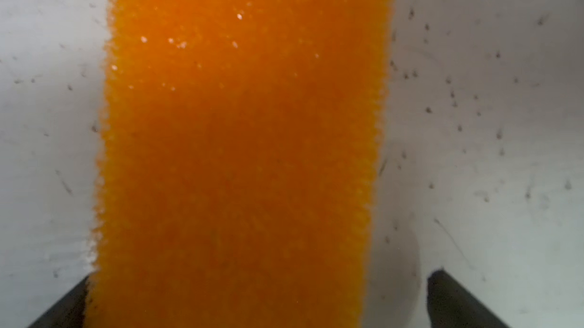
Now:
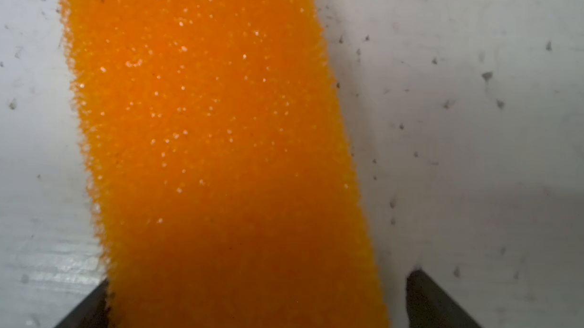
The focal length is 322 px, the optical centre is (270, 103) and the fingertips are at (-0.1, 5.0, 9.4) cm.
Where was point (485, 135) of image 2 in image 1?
[582, 44]
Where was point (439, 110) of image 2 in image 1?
[531, 29]
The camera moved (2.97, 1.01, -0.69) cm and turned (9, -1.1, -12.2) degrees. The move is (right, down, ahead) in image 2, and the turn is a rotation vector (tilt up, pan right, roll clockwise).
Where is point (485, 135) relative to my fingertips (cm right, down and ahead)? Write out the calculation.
Match in image 1: (582, 44)
Lens distortion: small
With the camera's turn undone = (582, 44) rotated by (-9, 1.1, 12.2) degrees = (594, 163)
Disparity in x = 594 − 485 = 109 px
Pixels from centre = 594 − 270 = 324 px
Depth = (focal length × move right − pixels from centre × move ahead) ÷ disparity = (322 × 2.97 − 324 × (-0.69)) ÷ 109 = (956.34 − (-223.56)) ÷ 109 = 1179.9 ÷ 109 = 10.8 cm
Right of the camera = (x − centre x) × depth ÷ focal length = (485 − 270) × 10.8 ÷ 322 = 7.2 cm
Down from the camera = (y − centre y) × depth ÷ focal length = (135 − 103) × 10.8 ÷ 322 = 1.1 cm
From the fingertips = (right, down, depth) − fingertips = (7.2, 1.1, 10.8) − (-0.1, 5.0, 9.4) = (7.3, -3.9, 1.4) cm
Between the fingers? no
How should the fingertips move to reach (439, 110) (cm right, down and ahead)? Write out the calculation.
Match in image 1: (531, 29)
Lens distortion: small
With the camera's turn undone = (531, 29) rotated by (-9, 1.1, 12.2) degrees = (543, 137)
Disparity in x = 543 − 439 = 104 px
Pixels from centre = 543 − 270 = 273 px
Depth = (focal length × move right − pixels from centre × move ahead) ÷ disparity = (322 × 2.97 − 273 × (-0.69)) ÷ 104 = (956.34 − (-188.37)) ÷ 104 = 1144.71 ÷ 104 = 11.0 cm
Right of the camera = (x − centre x) × depth ÷ focal length = (439 − 270) × 11.0 ÷ 322 = 5.8 cm
Down from the camera = (y − centre y) × depth ÷ focal length = (110 − 103) × 11.0 ÷ 322 = 0.2 cm
From the fingertips = (right, down, depth) − fingertips = (5.8, 0.2, 11.0) − (-0.1, 5.0, 9.4) = (5.9, -4.8, 1.6) cm
Between the fingers? no
